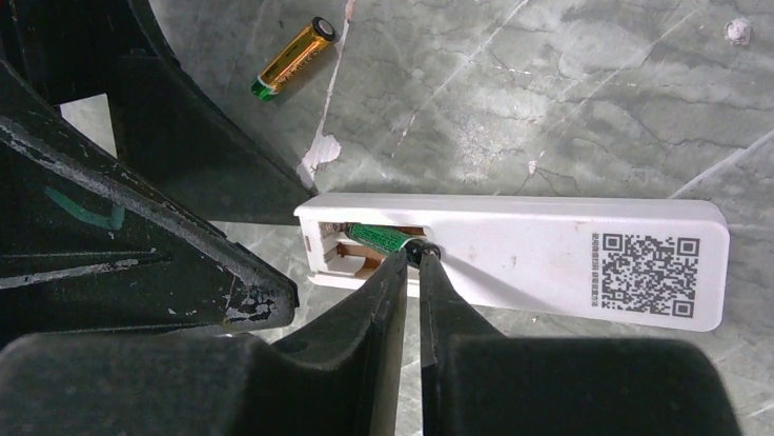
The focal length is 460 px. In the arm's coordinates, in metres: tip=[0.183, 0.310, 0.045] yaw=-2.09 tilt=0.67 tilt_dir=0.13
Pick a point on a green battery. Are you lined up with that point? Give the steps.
Green battery: at (377, 237)
Going straight down, the gripper lands at: (431, 244)
Error right in the picture ≈ -0.021 m
Error up in the picture ≈ 0.000 m
Picture right, in the arm's axes = (cos(yaw), sin(yaw)) = (cos(-2.09), sin(-2.09)) = (-0.496, -0.868)
Picture up, in the arm's axes = (-sin(yaw), cos(yaw)) = (0.868, -0.496)
Move = error right × picture right + error up × picture up = -0.021 × (-0.496, -0.868) + 0.000 × (0.868, -0.496) = (0.010, 0.018) m
Goal = tip + move = (0.183, 0.310) + (0.010, 0.018) = (0.193, 0.328) m
Distance to move = √(0.010² + 0.018²) = 0.021 m
Lined up (within 0.02 m)? 0.021 ≥ 0.02, so no
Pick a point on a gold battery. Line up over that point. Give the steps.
Gold battery: at (314, 38)
Going straight down, the gripper lands at: (431, 244)
Error right in the picture ≈ -0.051 m
Error up in the picture ≈ 0.069 m
Picture right, in the arm's axes = (cos(yaw), sin(yaw)) = (cos(-2.09), sin(-2.09)) = (-0.496, -0.868)
Picture up, in the arm's axes = (-sin(yaw), cos(yaw)) = (0.868, -0.496)
Move = error right × picture right + error up × picture up = -0.051 × (-0.496, -0.868) + 0.069 × (0.868, -0.496) = (0.085, 0.010) m
Goal = tip + move = (0.183, 0.310) + (0.085, 0.010) = (0.268, 0.320) m
Distance to move = √(0.085² + 0.010²) = 0.086 m
Lined up already (within 0.02 m)? 0.086 ≥ 0.02, so no
